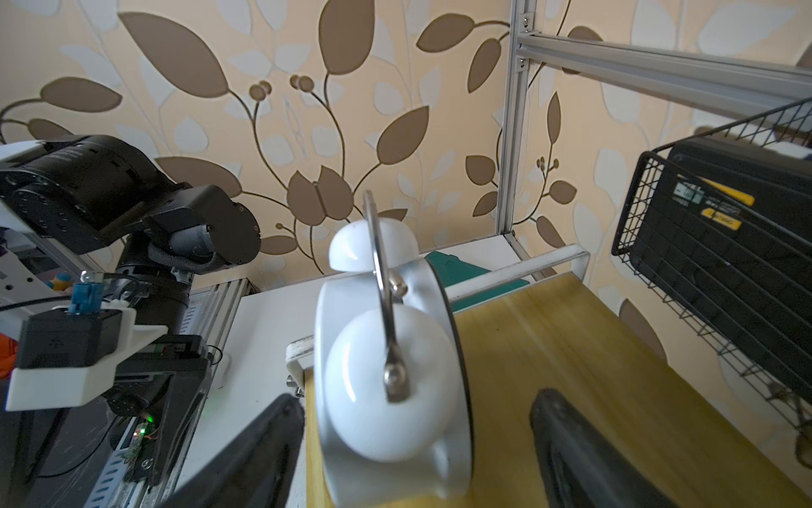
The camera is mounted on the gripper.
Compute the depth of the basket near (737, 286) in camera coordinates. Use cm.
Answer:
The range from the camera to the basket near (737, 286) is 15.8 centimetres.
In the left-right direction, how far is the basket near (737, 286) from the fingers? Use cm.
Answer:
For the fingers to line up with the basket near (737, 286), the hand should shift 18.0 centimetres right.
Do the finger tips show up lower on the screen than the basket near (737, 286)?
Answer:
Yes.
